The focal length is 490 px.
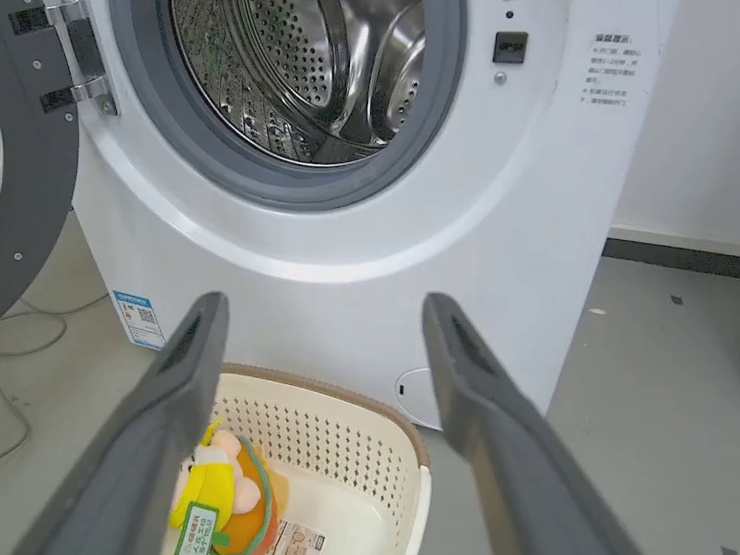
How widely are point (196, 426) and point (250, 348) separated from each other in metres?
0.59

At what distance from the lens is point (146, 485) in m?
0.07

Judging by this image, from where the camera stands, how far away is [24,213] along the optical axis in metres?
0.45

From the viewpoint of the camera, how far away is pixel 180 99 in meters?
0.52

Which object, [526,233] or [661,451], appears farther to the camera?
[661,451]

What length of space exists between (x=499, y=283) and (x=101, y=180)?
0.47m

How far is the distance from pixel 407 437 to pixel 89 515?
0.45 metres

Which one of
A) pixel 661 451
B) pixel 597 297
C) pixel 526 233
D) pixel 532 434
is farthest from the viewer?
pixel 597 297

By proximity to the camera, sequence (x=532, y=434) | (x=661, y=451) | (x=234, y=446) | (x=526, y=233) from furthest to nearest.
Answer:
1. (x=661, y=451)
2. (x=234, y=446)
3. (x=526, y=233)
4. (x=532, y=434)

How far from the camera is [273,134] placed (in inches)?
30.14

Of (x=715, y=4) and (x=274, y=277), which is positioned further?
(x=715, y=4)

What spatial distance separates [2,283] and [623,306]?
2.965 ft

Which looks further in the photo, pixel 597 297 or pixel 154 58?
pixel 597 297

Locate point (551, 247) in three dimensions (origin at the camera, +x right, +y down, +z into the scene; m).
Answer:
(0.154, -0.026, 0.438)

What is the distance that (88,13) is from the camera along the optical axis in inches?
17.77

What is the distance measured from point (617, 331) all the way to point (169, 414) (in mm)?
863

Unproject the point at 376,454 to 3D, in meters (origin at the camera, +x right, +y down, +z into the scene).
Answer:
(0.006, 0.195, 0.544)

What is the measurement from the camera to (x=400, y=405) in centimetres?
62.3

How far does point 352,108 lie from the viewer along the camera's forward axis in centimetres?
83.2

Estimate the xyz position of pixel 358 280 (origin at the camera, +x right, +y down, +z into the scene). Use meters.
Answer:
(-0.013, 0.002, 0.524)

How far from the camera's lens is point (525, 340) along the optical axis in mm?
507

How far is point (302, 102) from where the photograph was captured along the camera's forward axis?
2.683 feet

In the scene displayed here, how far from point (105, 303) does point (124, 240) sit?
13.68 inches
